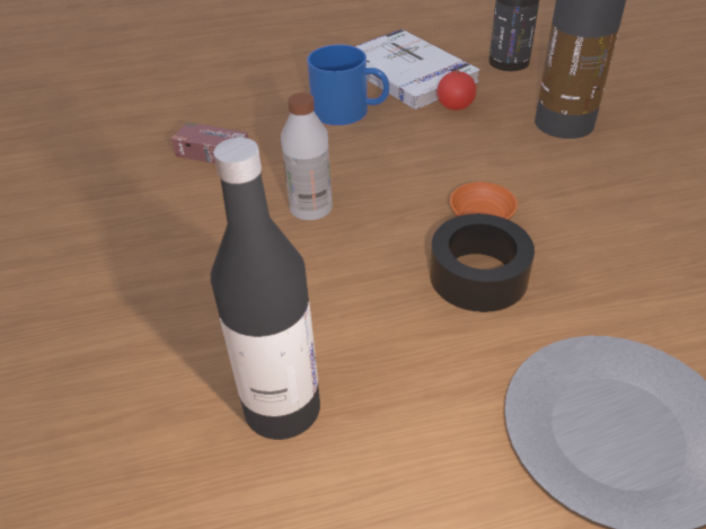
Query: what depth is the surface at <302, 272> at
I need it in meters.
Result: Estimated at 0.530 m.
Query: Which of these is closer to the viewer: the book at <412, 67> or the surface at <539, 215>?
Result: Pretty sure it's the surface at <539, 215>.
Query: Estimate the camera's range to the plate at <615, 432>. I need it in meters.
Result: Roughly 0.627 m from the viewpoint.
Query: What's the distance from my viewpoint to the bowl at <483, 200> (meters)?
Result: Estimated at 0.882 m.
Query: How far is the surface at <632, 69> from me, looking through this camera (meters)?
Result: Somewhere near 1.131 m.
